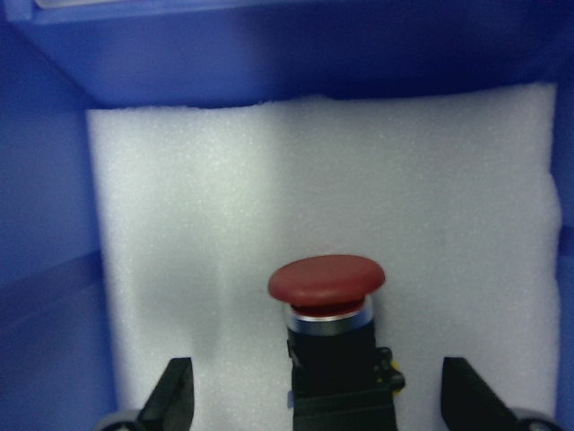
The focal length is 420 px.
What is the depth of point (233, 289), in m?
0.161
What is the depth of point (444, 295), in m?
0.158
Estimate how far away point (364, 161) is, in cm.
15.5
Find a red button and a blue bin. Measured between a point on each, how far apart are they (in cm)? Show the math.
Red button: at (319, 285), depth ≈ 12.7 cm
Blue bin: at (134, 53), depth ≈ 13.1 cm
Gap in the image plane ≈ 9.3 cm
Depth gap = 13.1 − 12.7 = 0.4 cm
Straight-line distance = √(gap in the image plane² + depth gap²) = √(9.3² + 0.4²) = 9.3 cm
